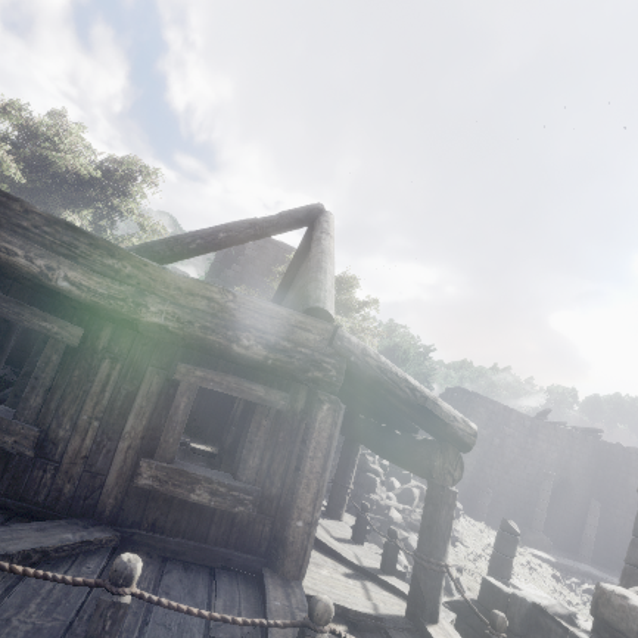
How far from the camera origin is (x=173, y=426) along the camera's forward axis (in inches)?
214

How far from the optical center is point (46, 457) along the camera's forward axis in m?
5.18

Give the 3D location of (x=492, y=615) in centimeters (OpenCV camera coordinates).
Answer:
(186, 316, 492)

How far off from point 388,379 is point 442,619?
127 inches

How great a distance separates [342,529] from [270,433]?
16.4 feet

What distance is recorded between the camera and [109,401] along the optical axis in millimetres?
5408

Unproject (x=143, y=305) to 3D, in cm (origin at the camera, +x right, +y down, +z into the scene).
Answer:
(-198, -14, 552)

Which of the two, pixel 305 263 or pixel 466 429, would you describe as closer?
pixel 466 429

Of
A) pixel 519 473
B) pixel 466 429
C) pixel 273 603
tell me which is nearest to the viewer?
pixel 273 603

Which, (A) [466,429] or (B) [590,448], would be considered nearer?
(A) [466,429]

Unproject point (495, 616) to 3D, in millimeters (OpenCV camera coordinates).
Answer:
(1882, 3159, 4883)

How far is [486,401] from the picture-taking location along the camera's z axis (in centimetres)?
2652

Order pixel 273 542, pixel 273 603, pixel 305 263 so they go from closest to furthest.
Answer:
1. pixel 273 603
2. pixel 273 542
3. pixel 305 263

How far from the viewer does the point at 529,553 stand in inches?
780

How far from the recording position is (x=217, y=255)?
3266cm

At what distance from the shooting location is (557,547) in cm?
2706

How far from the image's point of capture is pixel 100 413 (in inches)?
212

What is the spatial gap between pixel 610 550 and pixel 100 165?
33.2m

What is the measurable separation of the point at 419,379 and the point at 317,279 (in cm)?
3682

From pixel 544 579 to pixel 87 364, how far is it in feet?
56.5

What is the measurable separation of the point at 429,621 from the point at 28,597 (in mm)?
4500

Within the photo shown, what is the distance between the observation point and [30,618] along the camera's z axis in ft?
11.5

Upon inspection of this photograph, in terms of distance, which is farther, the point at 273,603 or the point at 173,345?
the point at 173,345
